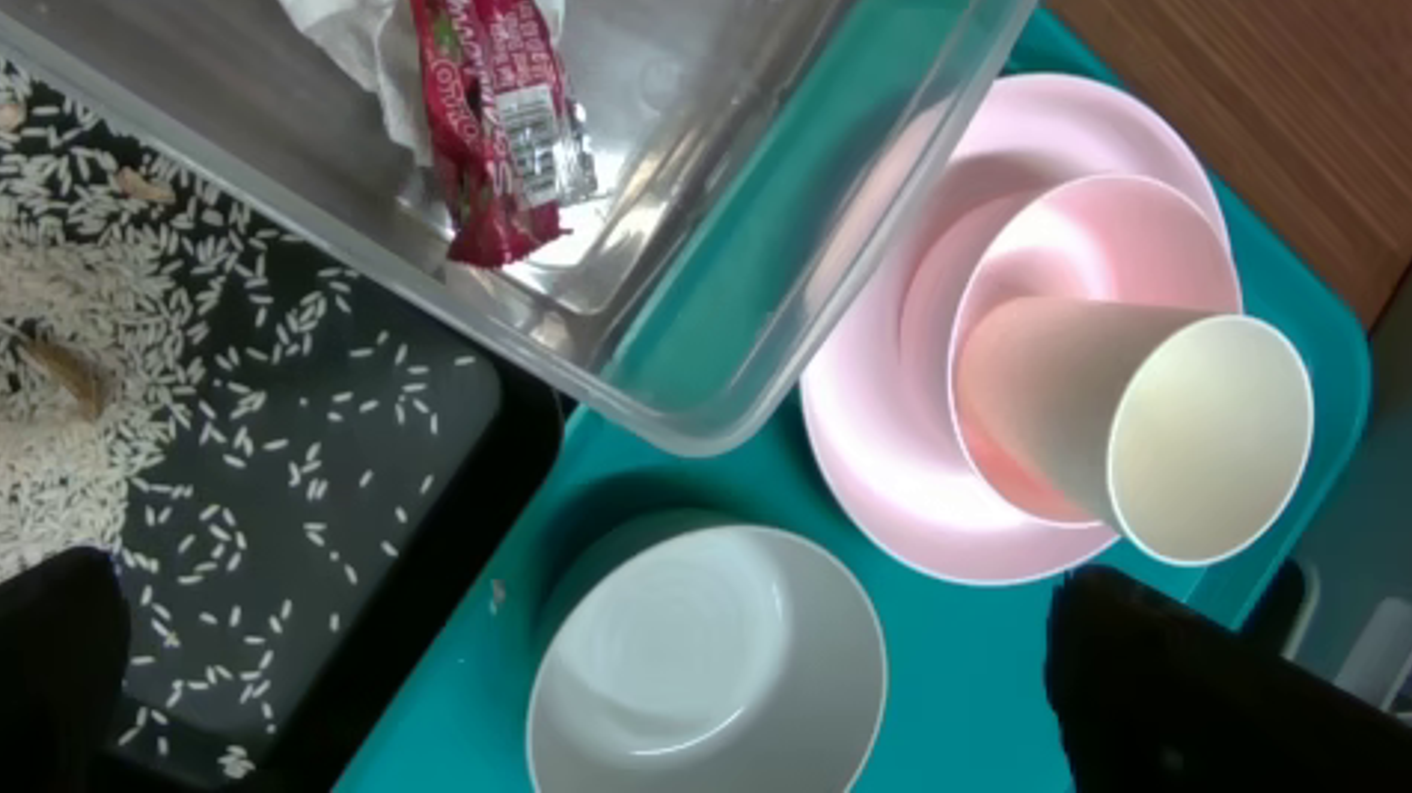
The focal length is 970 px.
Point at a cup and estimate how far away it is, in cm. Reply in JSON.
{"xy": [1145, 402], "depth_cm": 27.5}
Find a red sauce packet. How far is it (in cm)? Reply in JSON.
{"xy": [506, 141], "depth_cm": 27.0}
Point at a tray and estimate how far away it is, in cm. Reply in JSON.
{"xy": [967, 708], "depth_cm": 38.6}
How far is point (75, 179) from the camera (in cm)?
27.2
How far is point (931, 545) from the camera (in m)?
0.36
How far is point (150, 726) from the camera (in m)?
0.30
